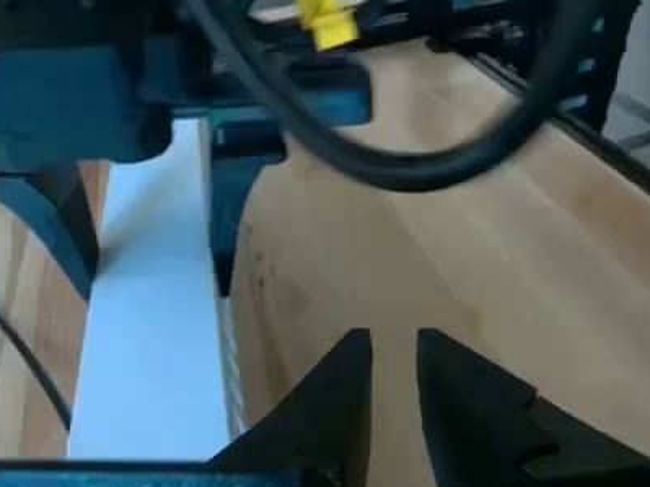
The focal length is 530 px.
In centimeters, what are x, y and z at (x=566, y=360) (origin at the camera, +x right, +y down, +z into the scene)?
(10.5, 5.1, 22.3)

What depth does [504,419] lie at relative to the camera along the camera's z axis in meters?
0.06

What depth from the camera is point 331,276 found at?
281mm

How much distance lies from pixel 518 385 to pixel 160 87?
11.1 cm

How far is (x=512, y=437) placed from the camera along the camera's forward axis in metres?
0.06

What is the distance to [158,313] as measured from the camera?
0.645 feet

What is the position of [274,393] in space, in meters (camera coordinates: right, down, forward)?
(-0.022, 0.065, 0.228)

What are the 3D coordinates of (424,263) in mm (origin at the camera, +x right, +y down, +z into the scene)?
(53, 11, 280)

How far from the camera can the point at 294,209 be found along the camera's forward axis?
330mm

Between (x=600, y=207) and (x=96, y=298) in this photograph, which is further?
(x=600, y=207)

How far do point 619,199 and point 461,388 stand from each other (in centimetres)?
27.7

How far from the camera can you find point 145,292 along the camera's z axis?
8.12 inches

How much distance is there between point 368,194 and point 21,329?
0.681 feet

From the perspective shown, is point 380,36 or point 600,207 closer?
point 600,207

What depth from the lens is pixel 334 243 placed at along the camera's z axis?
30.1 centimetres

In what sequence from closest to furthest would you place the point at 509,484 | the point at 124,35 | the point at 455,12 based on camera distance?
the point at 509,484 < the point at 124,35 < the point at 455,12

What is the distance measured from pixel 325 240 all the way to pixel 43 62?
0.19 metres

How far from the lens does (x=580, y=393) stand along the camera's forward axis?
8.28 inches

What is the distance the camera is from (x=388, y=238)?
299mm

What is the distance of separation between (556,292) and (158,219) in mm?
191

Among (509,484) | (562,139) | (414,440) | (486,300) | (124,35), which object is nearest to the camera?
(509,484)

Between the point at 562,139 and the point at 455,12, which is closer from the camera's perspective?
the point at 562,139

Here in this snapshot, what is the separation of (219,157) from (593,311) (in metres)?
0.18
